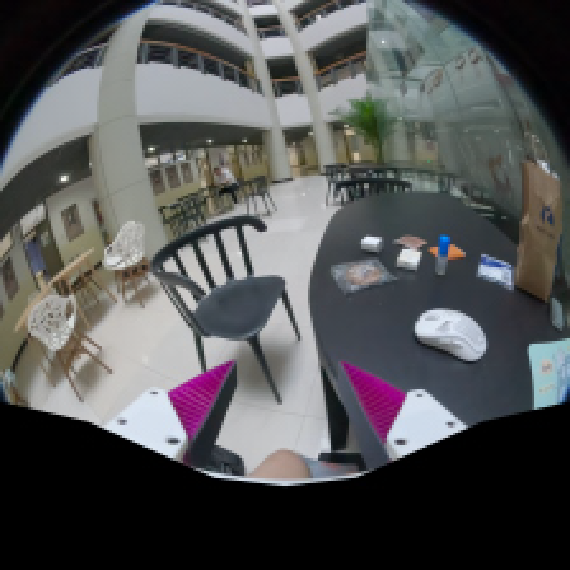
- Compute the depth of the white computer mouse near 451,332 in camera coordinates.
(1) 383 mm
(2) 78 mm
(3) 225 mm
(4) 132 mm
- (3) 225 mm
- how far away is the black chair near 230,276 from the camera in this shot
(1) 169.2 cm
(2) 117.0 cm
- (2) 117.0 cm
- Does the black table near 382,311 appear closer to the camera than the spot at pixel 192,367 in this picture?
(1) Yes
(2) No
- (1) Yes
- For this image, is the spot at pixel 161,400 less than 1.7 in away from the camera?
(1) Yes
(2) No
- (2) No
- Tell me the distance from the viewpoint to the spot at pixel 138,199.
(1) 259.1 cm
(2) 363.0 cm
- (1) 259.1 cm
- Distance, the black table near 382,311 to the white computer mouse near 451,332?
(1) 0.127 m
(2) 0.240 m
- (1) 0.127 m
